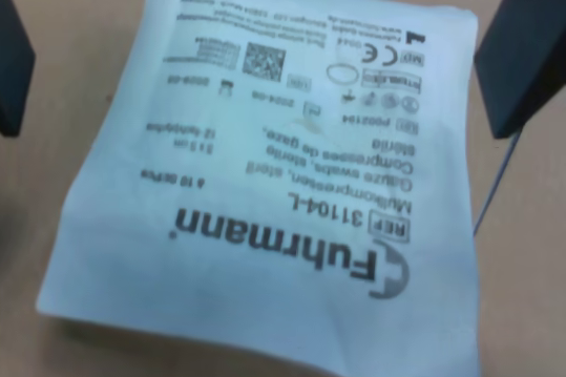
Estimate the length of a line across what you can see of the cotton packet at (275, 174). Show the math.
Actual size ≈ 7.2 cm
Opposite edges: (92, 147), (470, 204)
Size in the image = √((470 - 92)² + (204 - 147)²) = 382 px
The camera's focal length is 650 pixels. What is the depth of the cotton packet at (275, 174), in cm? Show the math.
Distance from the camera = focal length · actual size / size in the image = 650 · 7.2 / 382 = 12.3 cm
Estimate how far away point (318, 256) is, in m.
0.110
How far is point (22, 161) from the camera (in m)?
0.145
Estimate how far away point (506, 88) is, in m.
0.109
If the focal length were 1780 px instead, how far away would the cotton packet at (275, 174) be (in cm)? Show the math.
Distance from the camera = focal length · actual size / size in the image = 1780 · 7.2 / 382 = 33.5 cm
